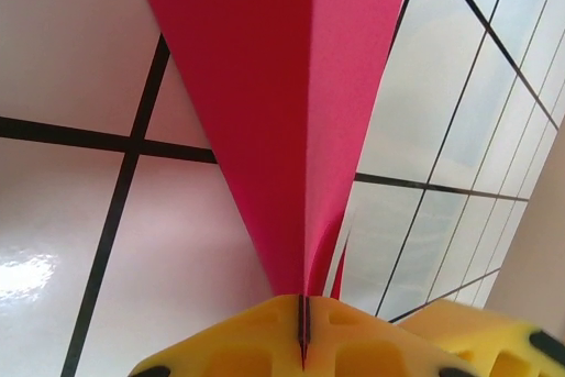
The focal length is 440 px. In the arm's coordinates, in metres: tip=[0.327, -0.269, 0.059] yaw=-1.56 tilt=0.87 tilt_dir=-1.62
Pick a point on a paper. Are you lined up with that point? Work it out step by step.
Paper: at (279, 58)
Spot straight below the gripper: (169, 226)
Offset right in the picture ≈ 0.034 m
Offset up in the picture ≈ 0.043 m
Picture right, in the arm's axes = (cos(yaw), sin(yaw)) = (cos(-1.56), sin(-1.56)) = (0.011, -1.000)
Picture up, in the arm's axes = (-sin(yaw), cos(yaw)) = (1.000, 0.011)
Move = offset right × picture right + offset up × picture up = 0.034 × (0.011, -1.000) + 0.043 × (1.000, 0.011) = (0.043, -0.034) m
Goal = tip + move = (0.327, -0.269) + (0.043, -0.034) = (0.370, -0.303) m
Length of the move = √(0.043² + (-0.034)²) = 0.055 m
Lined up (within 0.02 m)? 0.055 ≥ 0.02, so no
